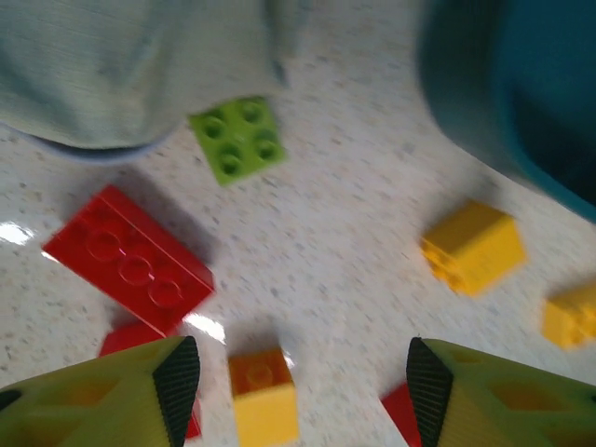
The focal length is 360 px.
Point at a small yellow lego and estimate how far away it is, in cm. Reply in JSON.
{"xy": [264, 395], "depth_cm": 17.8}
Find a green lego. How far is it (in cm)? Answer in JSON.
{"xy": [238, 139], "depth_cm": 14.8}
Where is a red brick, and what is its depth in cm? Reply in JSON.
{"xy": [126, 258], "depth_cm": 14.9}
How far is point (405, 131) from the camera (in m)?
0.187
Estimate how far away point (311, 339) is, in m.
0.214
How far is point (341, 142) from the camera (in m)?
0.180
